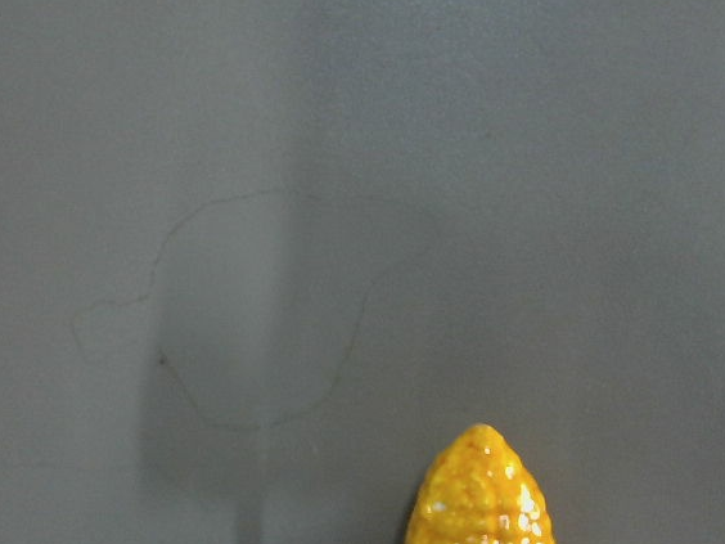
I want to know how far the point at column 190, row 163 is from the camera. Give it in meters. 0.172 meters.
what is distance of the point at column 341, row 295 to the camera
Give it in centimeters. It's about 17.2 centimeters away.
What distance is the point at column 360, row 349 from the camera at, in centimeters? 17.2 centimeters from the camera.
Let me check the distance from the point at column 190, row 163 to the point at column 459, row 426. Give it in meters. About 0.109 meters, straight-line.
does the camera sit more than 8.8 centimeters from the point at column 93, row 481 yes
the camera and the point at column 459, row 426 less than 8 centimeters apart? no
